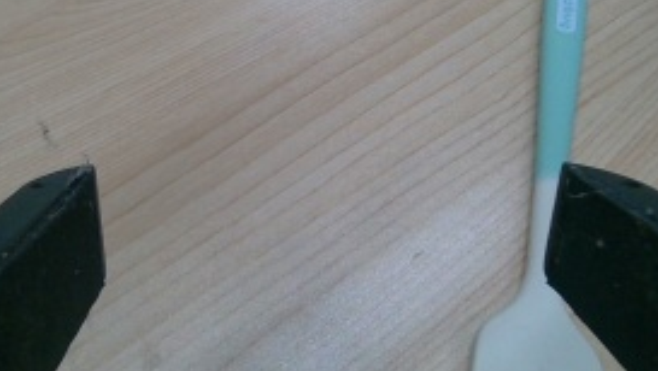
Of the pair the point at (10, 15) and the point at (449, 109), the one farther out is the point at (10, 15).
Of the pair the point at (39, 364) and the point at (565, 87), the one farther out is the point at (565, 87).
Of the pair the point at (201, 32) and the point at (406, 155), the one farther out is the point at (201, 32).
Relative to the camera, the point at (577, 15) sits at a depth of 20.6 cm.
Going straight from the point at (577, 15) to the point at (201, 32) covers 14.8 cm.
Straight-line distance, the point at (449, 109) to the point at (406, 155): 2.6 cm.
